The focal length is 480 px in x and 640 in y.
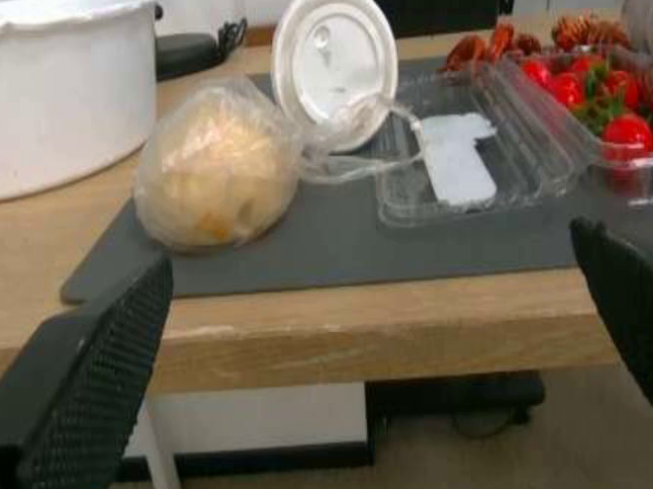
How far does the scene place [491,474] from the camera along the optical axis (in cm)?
106.9

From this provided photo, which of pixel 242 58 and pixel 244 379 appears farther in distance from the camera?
pixel 242 58

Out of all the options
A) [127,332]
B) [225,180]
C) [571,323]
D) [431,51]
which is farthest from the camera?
[431,51]

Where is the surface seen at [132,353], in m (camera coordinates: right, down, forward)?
(-0.039, 0.016, 0.097)

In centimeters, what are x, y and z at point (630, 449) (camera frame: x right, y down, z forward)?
(68.1, 34.5, 108.6)

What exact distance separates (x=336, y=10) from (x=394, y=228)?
136mm

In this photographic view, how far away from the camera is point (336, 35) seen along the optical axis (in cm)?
32.6

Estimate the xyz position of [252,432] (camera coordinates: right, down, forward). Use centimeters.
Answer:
(-16.7, 31.8, 110.4)

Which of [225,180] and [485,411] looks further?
[485,411]

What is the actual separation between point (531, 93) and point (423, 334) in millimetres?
188

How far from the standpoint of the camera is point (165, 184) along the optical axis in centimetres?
24.8

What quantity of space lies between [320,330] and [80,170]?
9.84 inches

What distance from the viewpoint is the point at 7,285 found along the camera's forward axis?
25.8 cm

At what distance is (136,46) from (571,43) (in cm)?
38.8

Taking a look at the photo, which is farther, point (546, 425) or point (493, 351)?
point (546, 425)

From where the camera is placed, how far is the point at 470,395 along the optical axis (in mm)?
1194

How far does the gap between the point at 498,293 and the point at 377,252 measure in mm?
61

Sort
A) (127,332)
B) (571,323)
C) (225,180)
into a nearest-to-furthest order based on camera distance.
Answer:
(127,332) < (571,323) < (225,180)

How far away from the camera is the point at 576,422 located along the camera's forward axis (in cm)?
115.2

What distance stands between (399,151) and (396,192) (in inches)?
1.98

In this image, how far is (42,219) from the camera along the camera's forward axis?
0.318m

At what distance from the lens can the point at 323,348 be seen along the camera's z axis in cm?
20.6

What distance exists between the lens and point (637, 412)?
3.816 feet
